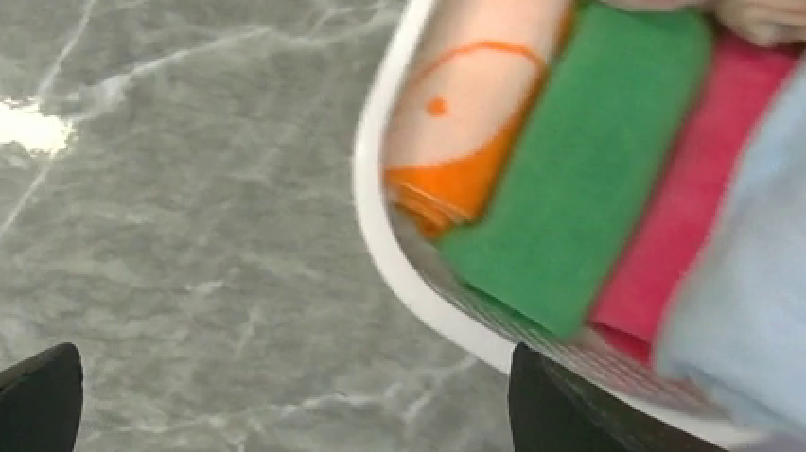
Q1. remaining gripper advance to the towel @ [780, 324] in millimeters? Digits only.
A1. 80

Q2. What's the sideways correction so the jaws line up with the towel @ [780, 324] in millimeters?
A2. 176 right

